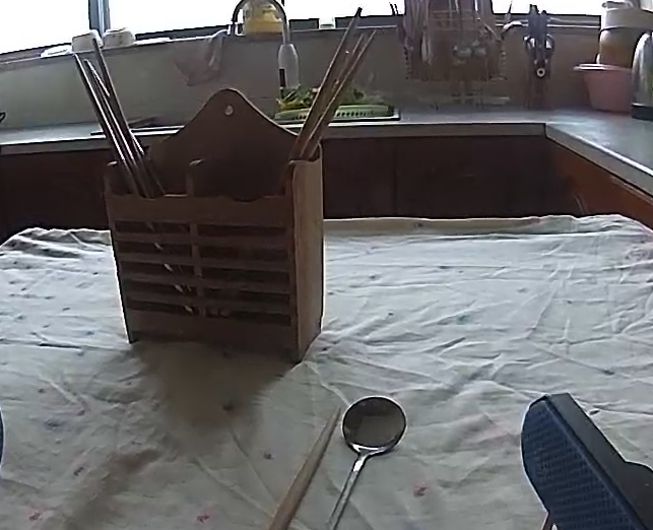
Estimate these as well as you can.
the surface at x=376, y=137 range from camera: 5 feet
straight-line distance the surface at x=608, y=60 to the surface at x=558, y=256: 4 feet
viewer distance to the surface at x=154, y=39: 7 feet
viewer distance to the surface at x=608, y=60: 5 feet
